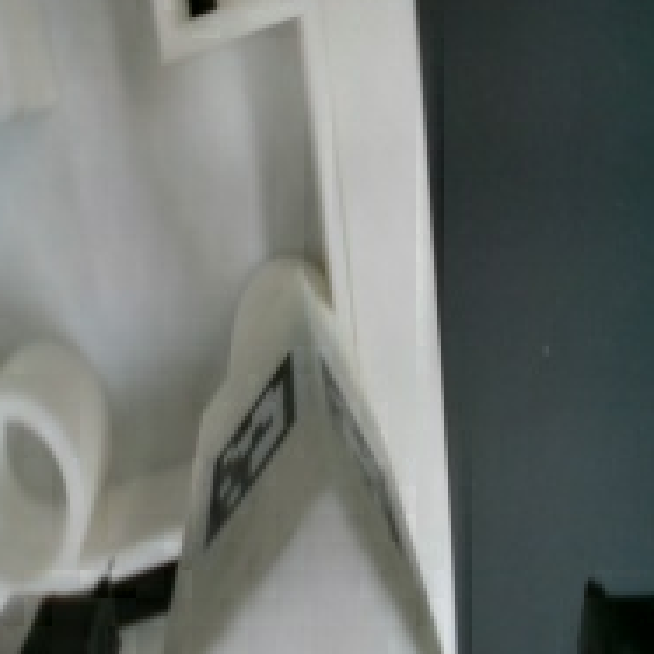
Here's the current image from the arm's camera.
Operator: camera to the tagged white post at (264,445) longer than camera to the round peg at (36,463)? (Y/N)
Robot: N
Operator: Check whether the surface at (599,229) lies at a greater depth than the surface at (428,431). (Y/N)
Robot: Y
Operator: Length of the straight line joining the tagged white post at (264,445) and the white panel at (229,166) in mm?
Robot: Around 72 millimetres
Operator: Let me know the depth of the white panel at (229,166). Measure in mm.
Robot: Around 152 millimetres
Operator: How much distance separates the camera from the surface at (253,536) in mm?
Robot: Around 77 millimetres
